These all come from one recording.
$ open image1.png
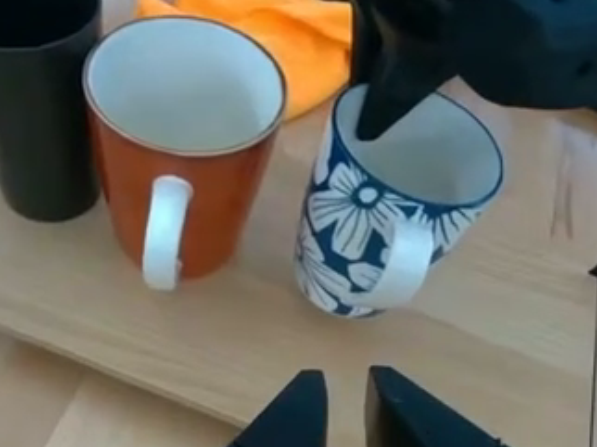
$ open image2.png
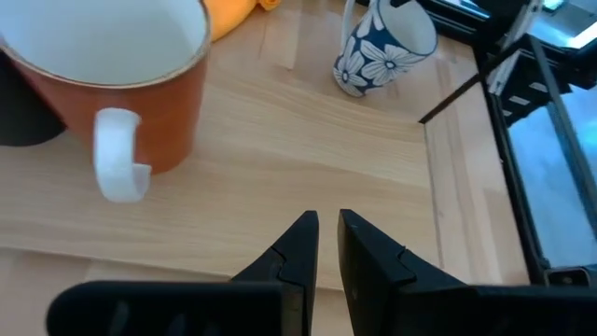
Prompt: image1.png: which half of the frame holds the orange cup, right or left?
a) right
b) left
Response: b

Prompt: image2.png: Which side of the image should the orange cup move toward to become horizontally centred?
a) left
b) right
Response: b

